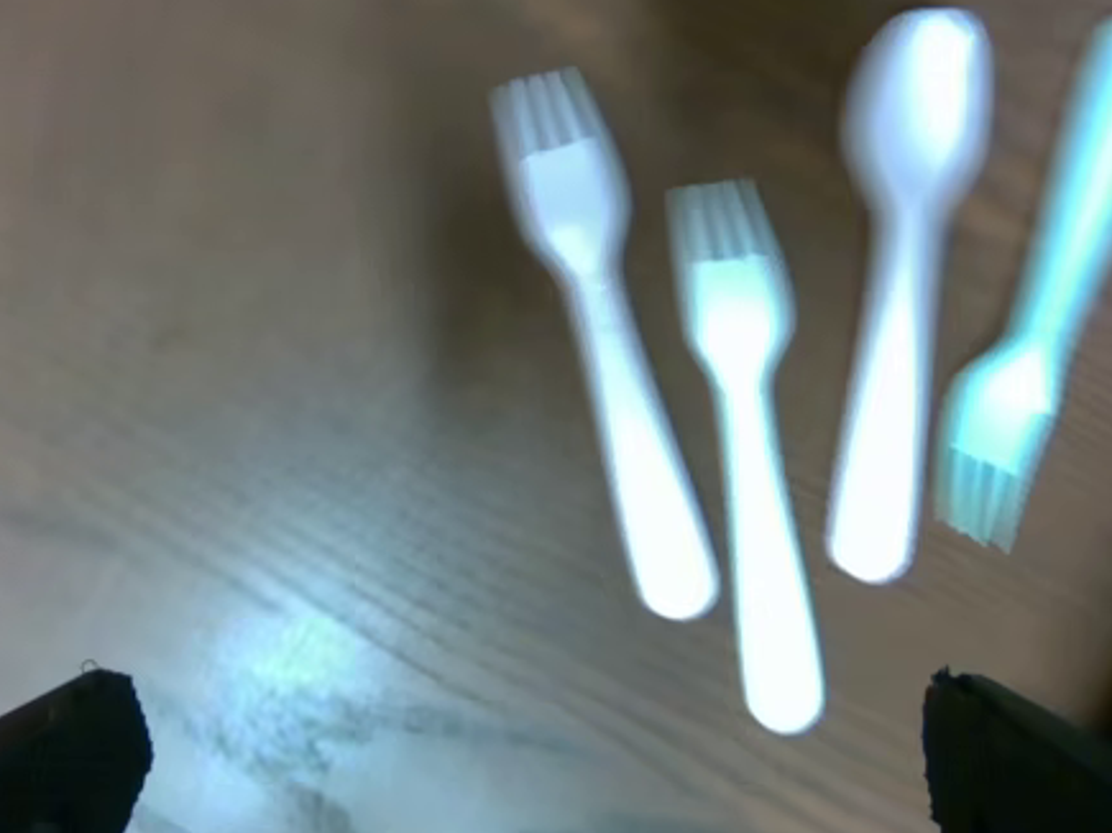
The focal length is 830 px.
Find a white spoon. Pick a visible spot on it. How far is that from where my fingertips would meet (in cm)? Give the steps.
Where the fingertips would meet: at (514, 718), depth ≈ 9.5 cm
White spoon: at (918, 93), depth ≈ 23.6 cm
Ahead = object depth - fingertip depth = 23.6 - 9.5 = 14.1 cm
Right of the fingertips ≈ 11.4 cm
Down from the fingertips ≈ -12.9 cm
Total distance = sqrt(ahead^2 + right^2 + down^2) = sqrt(14.1^2 + 11.4^2 + (-12.9)^2) = 22.3 cm
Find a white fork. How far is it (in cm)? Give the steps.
Position in the image: (727, 254)
Edge pixels: (718, 185), (806, 727)
Size in the image = sqrt((806 - 718)^2 + (727 - 185)^2) = 549 px
Real size ≈ 16.3 cm
Depth = focal length * real size / size in the image = 830 * 16.3 / 549 = 24.6 cm
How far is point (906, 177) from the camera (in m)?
0.24
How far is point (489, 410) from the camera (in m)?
0.24
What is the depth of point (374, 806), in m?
0.24
